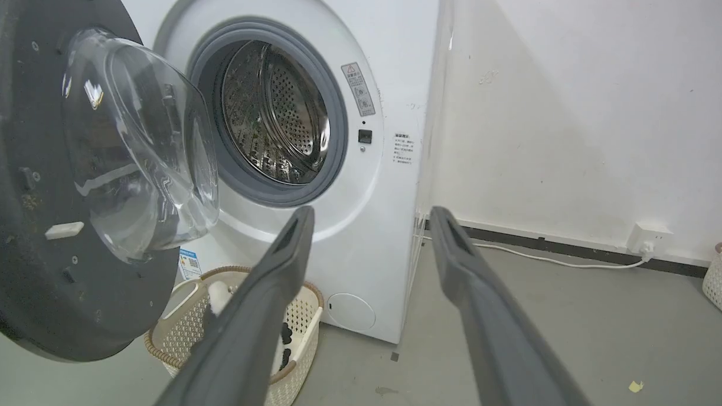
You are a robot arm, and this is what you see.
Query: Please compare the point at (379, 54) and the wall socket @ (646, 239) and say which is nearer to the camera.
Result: The point at (379, 54).
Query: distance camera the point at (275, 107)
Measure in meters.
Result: Roughly 0.821 m.
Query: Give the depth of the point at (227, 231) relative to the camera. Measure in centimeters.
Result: Roughly 65.0 cm.
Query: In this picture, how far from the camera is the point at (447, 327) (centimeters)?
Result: Roughly 71.7 cm.
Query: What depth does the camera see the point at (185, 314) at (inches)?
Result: Roughly 23.6 in.
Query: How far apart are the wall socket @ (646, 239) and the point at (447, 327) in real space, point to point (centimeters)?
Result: Roughly 68.6 cm.
